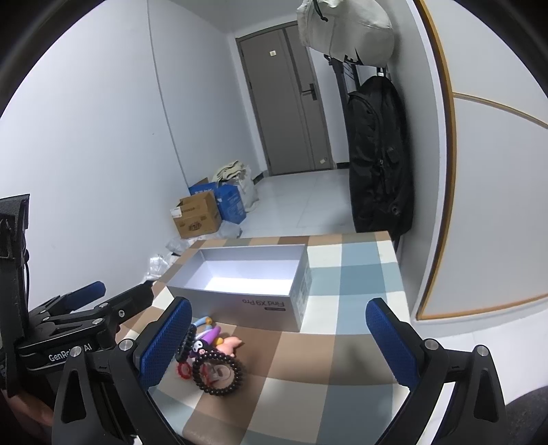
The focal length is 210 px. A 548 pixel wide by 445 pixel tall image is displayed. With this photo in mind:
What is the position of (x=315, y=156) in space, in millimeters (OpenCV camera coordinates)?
(437, -1003, 2435)

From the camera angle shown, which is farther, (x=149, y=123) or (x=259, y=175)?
(x=259, y=175)

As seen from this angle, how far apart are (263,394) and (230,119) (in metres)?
2.333

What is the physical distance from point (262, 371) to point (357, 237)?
284 mm

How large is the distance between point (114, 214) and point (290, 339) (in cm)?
111.7

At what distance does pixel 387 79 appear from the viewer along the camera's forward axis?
36.2 centimetres

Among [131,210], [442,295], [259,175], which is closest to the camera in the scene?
[442,295]

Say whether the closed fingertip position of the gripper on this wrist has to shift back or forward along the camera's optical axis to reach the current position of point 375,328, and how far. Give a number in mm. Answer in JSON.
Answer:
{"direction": "back", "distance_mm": 38}

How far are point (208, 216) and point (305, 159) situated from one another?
1.710 m

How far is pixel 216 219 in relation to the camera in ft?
4.215

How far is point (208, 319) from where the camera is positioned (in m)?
0.256

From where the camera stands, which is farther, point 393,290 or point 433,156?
point 433,156

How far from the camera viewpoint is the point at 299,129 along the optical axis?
2302 millimetres

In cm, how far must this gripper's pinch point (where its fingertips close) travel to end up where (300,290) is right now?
11.4

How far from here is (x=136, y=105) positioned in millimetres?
879

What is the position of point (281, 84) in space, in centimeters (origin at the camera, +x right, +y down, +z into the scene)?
(1.9, -182.4, 202.5)

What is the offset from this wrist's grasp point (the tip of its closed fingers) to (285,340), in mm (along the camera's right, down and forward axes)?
(5, 83, 95)

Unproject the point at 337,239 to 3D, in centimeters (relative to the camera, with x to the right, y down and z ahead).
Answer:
(10.6, 0.3, 38.2)

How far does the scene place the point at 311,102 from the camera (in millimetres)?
2074

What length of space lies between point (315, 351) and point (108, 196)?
46.04 inches

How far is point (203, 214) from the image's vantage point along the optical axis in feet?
3.940

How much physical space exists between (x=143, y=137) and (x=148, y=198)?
0.393 meters

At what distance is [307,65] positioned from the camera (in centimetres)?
181.9

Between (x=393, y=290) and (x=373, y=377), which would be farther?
(x=393, y=290)

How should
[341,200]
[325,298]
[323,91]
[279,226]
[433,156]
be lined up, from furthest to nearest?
[323,91]
[341,200]
[279,226]
[433,156]
[325,298]

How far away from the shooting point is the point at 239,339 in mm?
237

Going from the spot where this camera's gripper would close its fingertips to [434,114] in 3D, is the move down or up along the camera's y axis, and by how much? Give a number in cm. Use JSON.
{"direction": "up", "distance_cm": 24.4}
